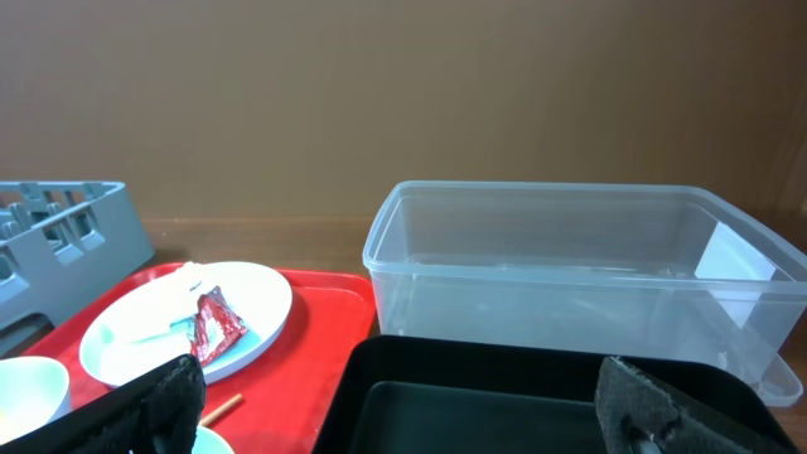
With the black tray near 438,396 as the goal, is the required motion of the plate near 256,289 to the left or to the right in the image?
Right
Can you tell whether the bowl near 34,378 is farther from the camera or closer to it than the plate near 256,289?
Closer
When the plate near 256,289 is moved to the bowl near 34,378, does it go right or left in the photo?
Left
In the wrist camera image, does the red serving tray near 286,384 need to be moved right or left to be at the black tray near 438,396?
Right
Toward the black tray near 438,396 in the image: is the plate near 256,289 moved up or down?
Down
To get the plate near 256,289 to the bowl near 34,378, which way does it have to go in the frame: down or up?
Down
